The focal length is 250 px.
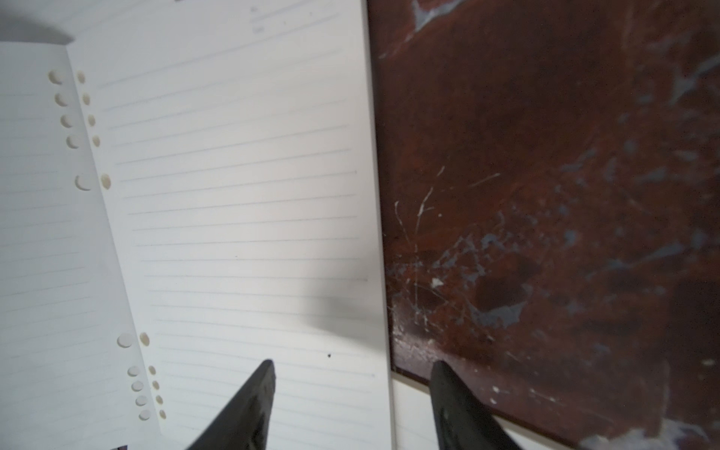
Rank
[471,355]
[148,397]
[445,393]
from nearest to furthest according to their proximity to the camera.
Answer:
[445,393] < [471,355] < [148,397]

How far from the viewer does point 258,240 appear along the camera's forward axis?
0.117 m

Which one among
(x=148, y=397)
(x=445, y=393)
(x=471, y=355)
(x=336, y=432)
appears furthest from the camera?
(x=148, y=397)

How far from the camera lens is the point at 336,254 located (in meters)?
0.107

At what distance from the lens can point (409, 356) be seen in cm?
11.1

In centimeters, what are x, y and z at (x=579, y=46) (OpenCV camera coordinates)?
(6.9, -5.1, 7.6)

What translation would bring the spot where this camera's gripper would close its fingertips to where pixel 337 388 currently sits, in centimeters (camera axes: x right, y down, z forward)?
(-0.8, 2.1, 2.5)

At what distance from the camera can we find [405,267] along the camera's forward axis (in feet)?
0.343

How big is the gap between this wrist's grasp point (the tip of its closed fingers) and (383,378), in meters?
0.024

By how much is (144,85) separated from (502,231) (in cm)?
16.8

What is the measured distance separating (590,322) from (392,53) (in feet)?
0.371

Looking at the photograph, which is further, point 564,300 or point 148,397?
point 148,397

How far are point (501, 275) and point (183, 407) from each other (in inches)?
7.78

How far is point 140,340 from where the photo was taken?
0.523ft

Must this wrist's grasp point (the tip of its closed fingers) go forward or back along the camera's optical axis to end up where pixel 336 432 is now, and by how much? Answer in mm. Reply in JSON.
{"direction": "forward", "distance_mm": 30}

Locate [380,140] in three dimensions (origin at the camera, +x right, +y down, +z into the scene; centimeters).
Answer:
(1.1, -3.1, 9.8)

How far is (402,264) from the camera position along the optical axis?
105 mm

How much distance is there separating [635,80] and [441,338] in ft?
0.329

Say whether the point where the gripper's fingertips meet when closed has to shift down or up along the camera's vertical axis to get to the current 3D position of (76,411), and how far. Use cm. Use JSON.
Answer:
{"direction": "down", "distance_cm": 5.4}

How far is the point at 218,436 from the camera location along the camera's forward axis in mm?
61

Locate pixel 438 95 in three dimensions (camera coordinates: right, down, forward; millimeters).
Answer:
(31, -44, 90)

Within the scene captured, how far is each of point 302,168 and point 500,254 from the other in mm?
82

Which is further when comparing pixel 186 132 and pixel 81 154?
pixel 81 154

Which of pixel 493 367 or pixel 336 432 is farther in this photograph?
pixel 336 432

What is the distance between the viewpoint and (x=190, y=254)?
132 millimetres

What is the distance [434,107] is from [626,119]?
0.056 meters

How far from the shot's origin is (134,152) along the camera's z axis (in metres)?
0.130
